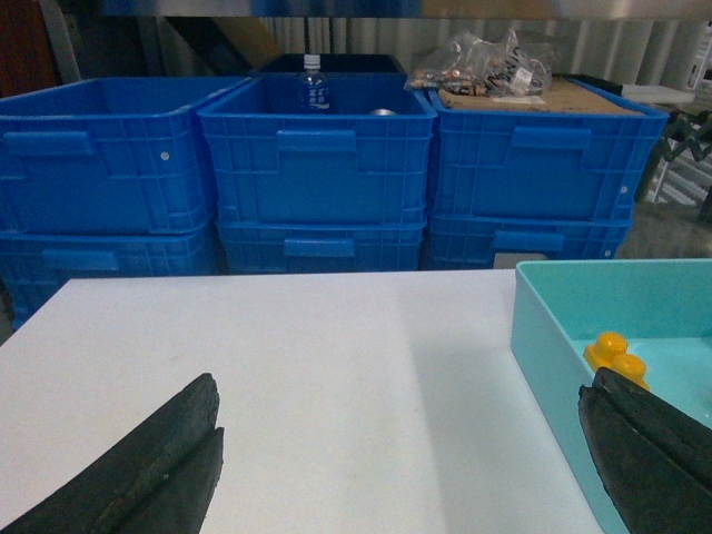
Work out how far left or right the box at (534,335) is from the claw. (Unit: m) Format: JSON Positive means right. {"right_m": 0.147}
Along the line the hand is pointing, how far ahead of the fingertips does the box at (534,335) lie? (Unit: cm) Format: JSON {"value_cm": 25.6}
